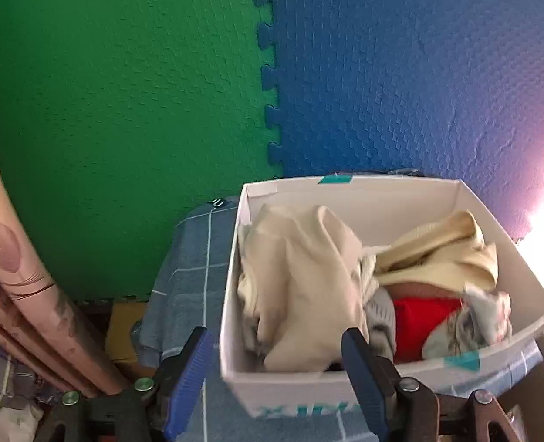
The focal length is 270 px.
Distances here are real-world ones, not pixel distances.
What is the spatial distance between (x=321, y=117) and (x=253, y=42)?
17.4cm

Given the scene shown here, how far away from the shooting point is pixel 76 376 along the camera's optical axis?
0.526 m

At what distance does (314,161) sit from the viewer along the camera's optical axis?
1.587ft

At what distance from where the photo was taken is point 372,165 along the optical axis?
49.6cm

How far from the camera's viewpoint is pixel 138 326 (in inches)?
22.65

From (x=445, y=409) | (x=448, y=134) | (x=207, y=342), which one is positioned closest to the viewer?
(x=445, y=409)

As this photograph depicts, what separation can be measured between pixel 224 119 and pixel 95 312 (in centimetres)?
67.0

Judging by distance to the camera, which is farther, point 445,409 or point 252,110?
point 252,110

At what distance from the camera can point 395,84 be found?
15.70 inches

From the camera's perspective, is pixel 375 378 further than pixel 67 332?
No

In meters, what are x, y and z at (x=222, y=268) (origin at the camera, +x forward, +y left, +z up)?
(0.365, 0.069, -0.066)

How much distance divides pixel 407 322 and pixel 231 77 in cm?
41.1

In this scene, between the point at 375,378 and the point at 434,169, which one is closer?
the point at 375,378

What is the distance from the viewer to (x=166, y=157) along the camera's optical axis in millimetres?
453

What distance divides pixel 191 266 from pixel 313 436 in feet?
0.907

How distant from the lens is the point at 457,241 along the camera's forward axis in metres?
0.213

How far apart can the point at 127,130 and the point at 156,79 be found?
0.350 ft

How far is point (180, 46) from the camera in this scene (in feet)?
1.109

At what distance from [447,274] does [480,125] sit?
0.474 m

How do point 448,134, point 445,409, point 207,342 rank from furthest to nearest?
point 448,134 > point 207,342 > point 445,409

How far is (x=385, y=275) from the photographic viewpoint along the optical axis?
0.241 metres

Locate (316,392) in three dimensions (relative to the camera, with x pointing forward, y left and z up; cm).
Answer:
(15.0, -3.0, -11.3)

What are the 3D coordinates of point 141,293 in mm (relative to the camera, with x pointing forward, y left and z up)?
(638, 351, -185)
